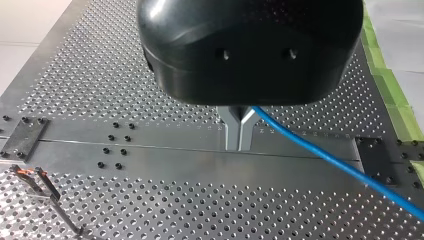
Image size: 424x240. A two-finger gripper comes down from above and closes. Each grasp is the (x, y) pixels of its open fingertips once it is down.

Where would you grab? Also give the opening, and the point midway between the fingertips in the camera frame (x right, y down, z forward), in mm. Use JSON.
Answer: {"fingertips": [[369, 175], [379, 210]], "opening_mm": 33, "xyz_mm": [136, 54, 260]}

